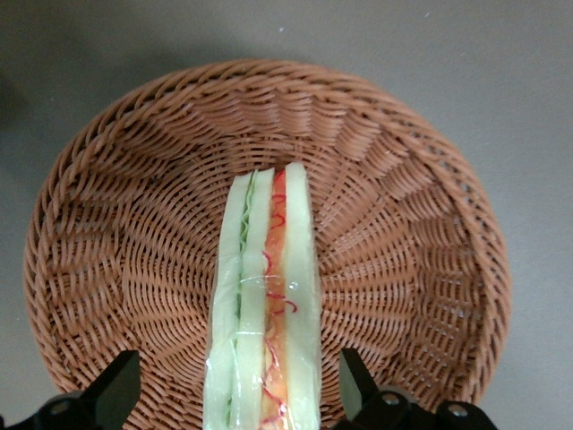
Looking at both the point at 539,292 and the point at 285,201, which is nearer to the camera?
the point at 285,201

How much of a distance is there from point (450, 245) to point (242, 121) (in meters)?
0.145

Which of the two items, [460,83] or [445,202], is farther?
[460,83]

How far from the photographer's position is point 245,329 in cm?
16.2

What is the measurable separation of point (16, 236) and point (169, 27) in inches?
7.65

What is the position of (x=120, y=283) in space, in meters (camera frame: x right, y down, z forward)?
(-0.126, 0.048, 0.257)

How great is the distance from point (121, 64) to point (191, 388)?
24.3 cm

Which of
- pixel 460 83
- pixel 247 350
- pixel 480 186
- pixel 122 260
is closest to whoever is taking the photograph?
pixel 247 350

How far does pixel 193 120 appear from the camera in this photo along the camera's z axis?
0.202m

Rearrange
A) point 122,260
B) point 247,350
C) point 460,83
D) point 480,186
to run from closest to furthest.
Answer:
point 247,350
point 480,186
point 460,83
point 122,260

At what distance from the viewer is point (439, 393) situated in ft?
0.738

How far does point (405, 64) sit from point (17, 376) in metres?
0.391

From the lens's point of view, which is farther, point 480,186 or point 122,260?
point 122,260

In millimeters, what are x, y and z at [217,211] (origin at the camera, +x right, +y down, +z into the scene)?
(-48, -5, 232)

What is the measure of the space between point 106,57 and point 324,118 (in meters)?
0.155

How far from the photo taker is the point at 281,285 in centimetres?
17.0

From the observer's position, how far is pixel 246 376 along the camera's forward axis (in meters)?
0.152

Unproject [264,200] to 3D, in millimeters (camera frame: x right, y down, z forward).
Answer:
(-14, -11, 198)

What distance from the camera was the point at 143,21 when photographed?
0.736 feet

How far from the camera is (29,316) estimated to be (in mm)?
219

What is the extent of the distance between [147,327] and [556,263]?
0.992 ft

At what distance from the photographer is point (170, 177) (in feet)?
0.758

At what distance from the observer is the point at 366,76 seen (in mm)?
225
